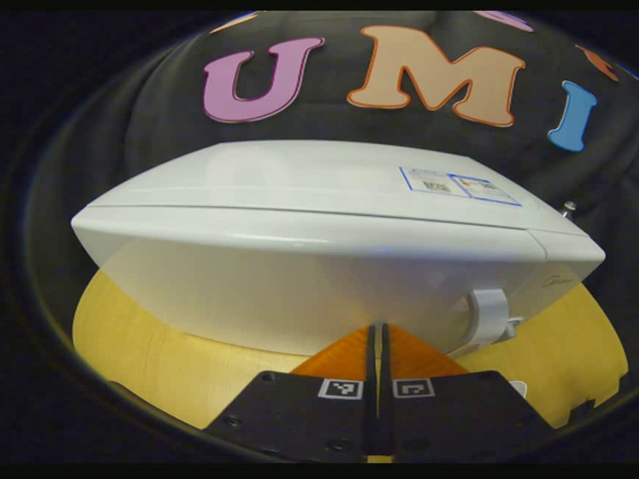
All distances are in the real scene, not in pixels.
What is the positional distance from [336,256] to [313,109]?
0.443m

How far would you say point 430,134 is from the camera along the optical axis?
0.398m

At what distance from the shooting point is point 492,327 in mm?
90

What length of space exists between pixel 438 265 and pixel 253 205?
9.0 centimetres

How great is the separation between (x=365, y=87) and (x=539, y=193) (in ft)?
1.650

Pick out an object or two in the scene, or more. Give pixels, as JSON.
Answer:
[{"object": "white handle", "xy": [489, 318]}]

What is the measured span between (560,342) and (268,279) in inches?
17.60

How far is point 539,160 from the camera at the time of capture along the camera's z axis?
1.104 feet

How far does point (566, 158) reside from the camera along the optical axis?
11.24 inches

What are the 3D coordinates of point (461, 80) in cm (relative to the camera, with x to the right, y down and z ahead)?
(25.0, -36.7, 30.1)

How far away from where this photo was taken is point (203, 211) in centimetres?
10.9

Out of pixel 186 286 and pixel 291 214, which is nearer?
pixel 291 214

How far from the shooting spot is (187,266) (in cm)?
11.2

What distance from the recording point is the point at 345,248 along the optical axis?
88 millimetres

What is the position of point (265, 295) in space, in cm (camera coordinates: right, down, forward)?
(-2.9, 3.3, 12.0)

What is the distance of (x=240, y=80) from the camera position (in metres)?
0.395

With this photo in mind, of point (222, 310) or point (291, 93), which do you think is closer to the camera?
point (222, 310)

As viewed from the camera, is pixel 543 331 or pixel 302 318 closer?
pixel 302 318
